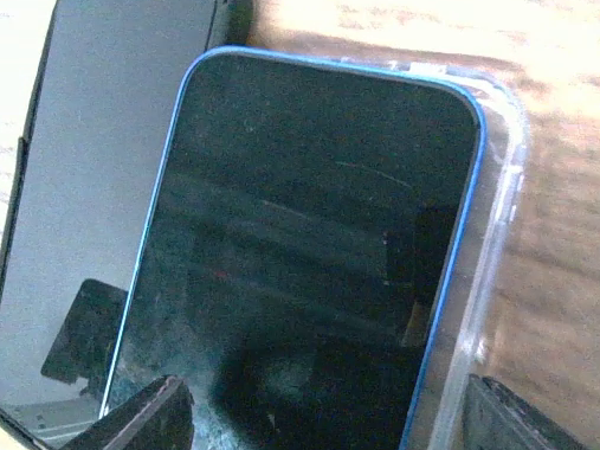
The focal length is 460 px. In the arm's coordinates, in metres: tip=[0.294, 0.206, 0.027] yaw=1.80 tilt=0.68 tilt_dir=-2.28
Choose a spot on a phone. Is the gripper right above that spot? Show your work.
Phone: pixel (313, 197)
Going straight down, the gripper lands at: (327, 404)
Error right in the picture ≈ -0.002 m
Error up in the picture ≈ 0.044 m
Picture right, in the arm's axes = (cos(yaw), sin(yaw)) = (cos(1.80), sin(1.80)) = (-0.227, 0.974)
Picture up, in the arm's axes = (-sin(yaw), cos(yaw)) = (-0.974, -0.227)
Move = error right * picture right + error up * picture up = -0.002 * (-0.227, 0.974) + 0.044 * (-0.974, -0.227) = (-0.042, -0.012) m
Goal = tip + move = (0.294, 0.206) + (-0.042, -0.012) = (0.252, 0.194) m
Length of the move = sqrt((-0.042)^2 + (-0.012)^2) = 0.044 m
Lined up (within 0.02 m)? 0.044 >= 0.02, so no
